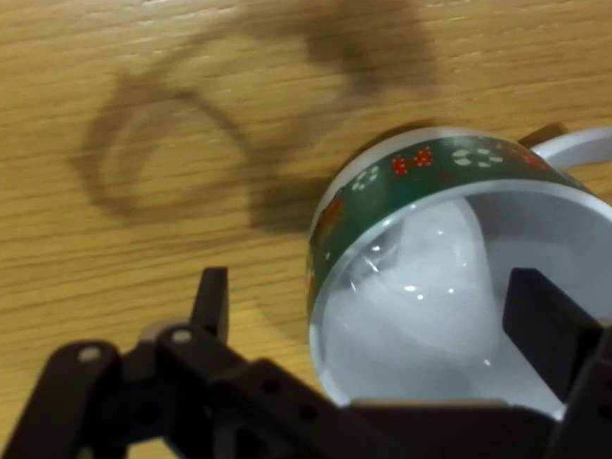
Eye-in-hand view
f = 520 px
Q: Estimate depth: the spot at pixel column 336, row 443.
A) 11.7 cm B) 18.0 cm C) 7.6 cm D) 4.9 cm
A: C) 7.6 cm
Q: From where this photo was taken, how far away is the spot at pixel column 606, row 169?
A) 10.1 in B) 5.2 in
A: A) 10.1 in
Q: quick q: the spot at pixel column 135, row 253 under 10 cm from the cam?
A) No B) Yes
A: A) No
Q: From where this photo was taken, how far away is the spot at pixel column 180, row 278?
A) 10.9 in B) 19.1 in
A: A) 10.9 in
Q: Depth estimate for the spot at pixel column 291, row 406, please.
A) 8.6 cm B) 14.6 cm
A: A) 8.6 cm
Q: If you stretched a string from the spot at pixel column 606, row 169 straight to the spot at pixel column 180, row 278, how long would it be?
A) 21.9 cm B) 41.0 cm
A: A) 21.9 cm
